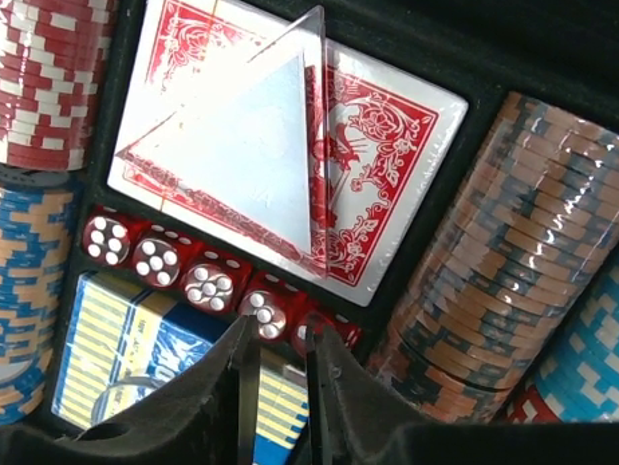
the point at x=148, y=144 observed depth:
0.156 metres.
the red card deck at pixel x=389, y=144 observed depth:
0.142 metres.
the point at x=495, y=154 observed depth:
0.126 metres.
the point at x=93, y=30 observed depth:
0.143 metres.
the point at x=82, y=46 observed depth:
0.143 metres.
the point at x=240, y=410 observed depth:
0.124 metres.
